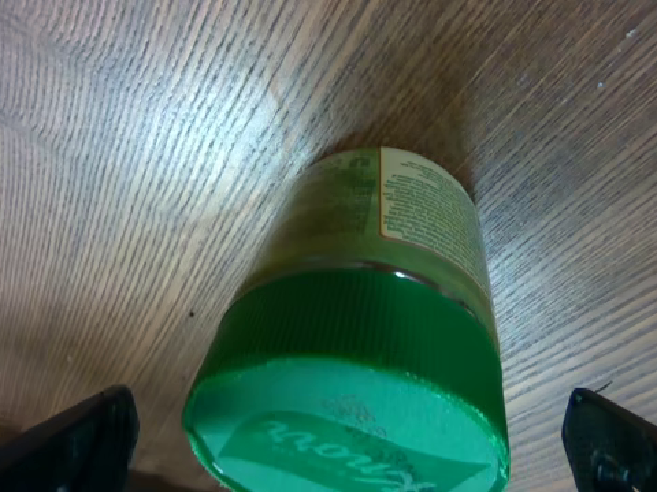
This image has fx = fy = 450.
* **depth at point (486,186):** 13.9cm.
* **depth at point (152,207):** 16.9cm.
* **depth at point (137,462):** 30.8cm.
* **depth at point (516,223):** 14.4cm.
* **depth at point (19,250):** 19.9cm.
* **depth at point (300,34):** 12.3cm.
